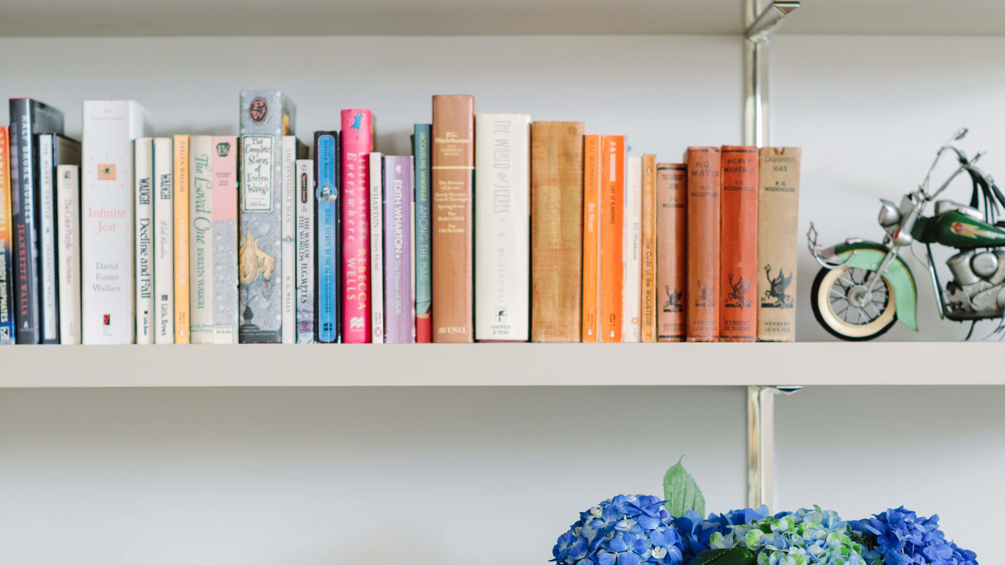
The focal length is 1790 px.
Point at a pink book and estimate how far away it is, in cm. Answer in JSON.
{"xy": [356, 225], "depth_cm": 178.5}
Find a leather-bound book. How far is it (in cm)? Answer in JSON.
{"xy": [452, 216], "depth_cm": 177.3}
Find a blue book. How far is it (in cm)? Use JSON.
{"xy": [326, 236], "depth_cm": 179.1}
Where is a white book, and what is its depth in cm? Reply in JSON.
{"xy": [108, 220], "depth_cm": 179.1}
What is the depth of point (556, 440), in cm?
198.3
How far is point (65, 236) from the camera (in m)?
1.793
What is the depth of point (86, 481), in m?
1.980
